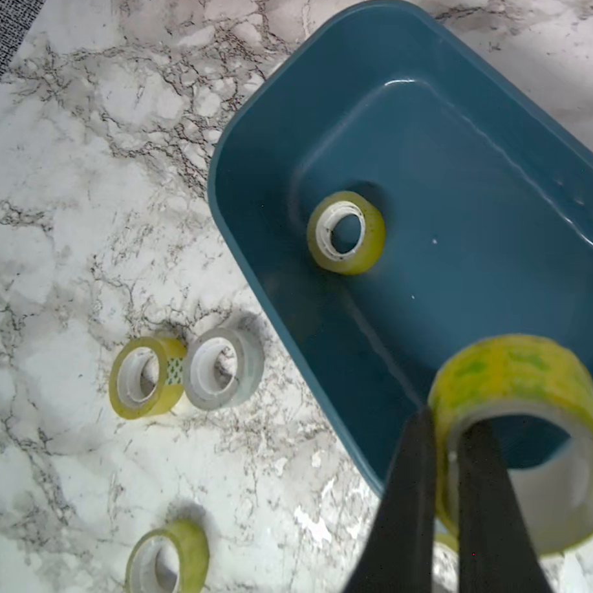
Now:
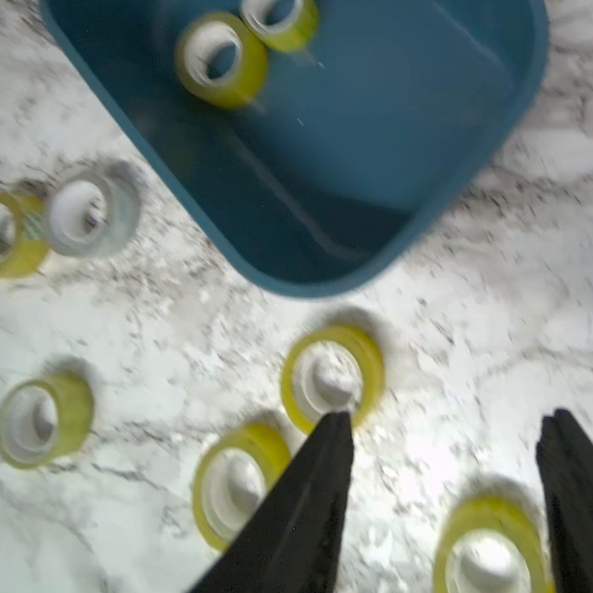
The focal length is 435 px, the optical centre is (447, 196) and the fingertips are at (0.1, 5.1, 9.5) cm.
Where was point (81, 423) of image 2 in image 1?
[198, 577]
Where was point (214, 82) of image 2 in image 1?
[340, 256]
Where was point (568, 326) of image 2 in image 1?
out of view
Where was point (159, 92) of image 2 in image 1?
[293, 264]
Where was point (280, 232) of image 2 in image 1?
[394, 416]
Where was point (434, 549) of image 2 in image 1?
out of view
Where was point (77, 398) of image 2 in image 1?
[196, 550]
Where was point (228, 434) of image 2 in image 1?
out of view
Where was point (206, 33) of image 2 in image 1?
[335, 208]
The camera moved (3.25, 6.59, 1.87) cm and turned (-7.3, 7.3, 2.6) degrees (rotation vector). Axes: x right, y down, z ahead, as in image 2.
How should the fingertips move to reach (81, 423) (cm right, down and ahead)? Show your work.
Same point in image 1: (198, 577)
Lens distortion: small, but non-square pixels can throw off triangulation
Depth ≈ 23.9 cm
Right of the camera ≈ -20.1 cm
Down from the camera ≈ 11.7 cm
Offset = (right, down, depth) − fingertips = (-20.1, 11.7, 23.9) − (0.1, 5.1, 9.5) = (-20.2, 6.6, 14.4) cm
Would closing now pinch that exact spot? no
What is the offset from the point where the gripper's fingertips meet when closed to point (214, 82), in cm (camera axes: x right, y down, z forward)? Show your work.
Same point in image 1: (340, 256)
Lens distortion: small, but non-square pixels can throw off triangulation
Depth ≈ 25.2 cm
Right of the camera ≈ -13.5 cm
Down from the camera ≈ -6.2 cm
Offset = (right, down, depth) − fingertips = (-13.5, -6.2, 25.2) − (0.1, 5.1, 9.5) = (-13.6, -11.3, 15.7) cm
Would closing now pinch that exact spot? no
